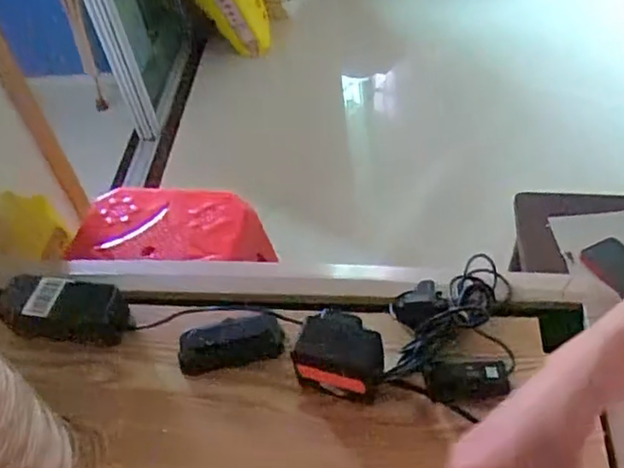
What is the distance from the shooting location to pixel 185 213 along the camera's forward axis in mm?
1065

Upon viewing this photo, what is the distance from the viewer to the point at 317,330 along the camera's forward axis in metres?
0.60

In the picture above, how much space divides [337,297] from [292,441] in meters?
0.17

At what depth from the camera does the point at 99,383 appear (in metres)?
0.67

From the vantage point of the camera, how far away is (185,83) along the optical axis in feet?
7.45

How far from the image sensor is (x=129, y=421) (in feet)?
2.13

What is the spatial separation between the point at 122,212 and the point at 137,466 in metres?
0.57

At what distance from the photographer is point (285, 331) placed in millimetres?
683

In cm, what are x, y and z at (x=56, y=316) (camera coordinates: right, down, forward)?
(-27.5, 8.9, 68.6)

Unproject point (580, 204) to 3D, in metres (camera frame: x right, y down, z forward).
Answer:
(0.500, -0.055, 1.182)

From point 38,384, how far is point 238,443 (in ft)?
0.73

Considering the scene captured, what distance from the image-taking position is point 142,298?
751 millimetres

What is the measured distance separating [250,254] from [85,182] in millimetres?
1786

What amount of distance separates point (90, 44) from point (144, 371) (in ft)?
5.76

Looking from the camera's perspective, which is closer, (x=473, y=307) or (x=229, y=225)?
(x=473, y=307)

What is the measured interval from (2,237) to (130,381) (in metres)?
0.85

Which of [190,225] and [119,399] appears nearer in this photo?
[119,399]

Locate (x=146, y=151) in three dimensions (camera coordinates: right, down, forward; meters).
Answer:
(-0.651, -0.325, 2.505)

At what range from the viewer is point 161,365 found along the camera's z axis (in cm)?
68.0

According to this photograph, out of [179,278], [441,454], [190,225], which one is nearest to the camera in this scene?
[441,454]

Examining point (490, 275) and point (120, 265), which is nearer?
point (490, 275)

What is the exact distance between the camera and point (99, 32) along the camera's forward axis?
2.09 metres

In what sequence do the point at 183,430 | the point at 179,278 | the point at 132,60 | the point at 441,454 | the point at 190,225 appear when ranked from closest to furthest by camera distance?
the point at 441,454, the point at 183,430, the point at 179,278, the point at 190,225, the point at 132,60
